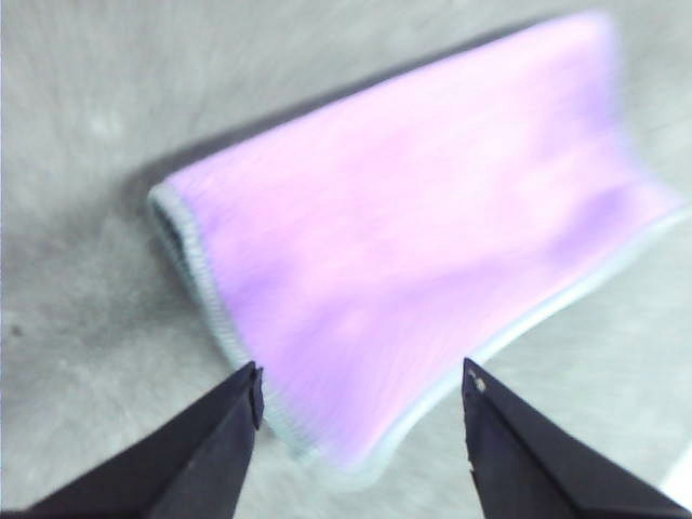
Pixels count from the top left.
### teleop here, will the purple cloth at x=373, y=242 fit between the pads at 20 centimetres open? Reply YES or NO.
YES

